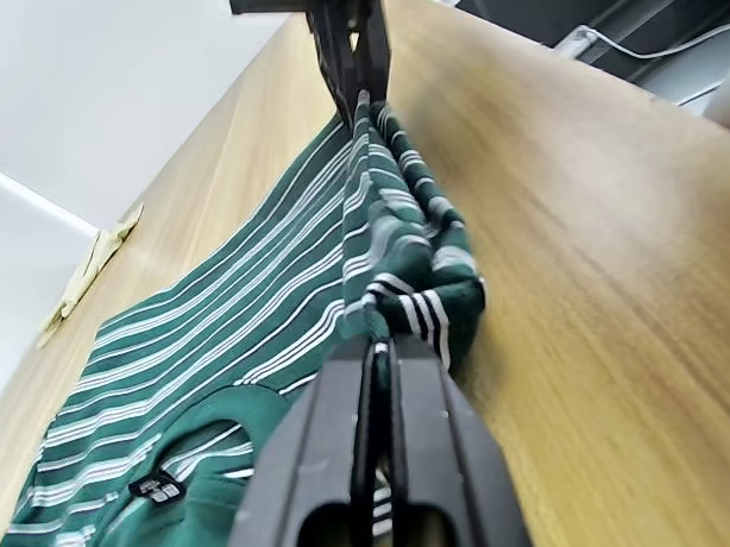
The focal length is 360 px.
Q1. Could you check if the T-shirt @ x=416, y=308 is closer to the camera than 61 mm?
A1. No

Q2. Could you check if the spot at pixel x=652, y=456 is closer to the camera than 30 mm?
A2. No

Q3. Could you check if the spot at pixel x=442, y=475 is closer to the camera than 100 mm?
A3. Yes

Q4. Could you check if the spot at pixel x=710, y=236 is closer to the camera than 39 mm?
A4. No

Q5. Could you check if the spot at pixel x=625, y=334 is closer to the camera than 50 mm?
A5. No

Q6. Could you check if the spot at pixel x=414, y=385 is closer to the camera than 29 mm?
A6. No

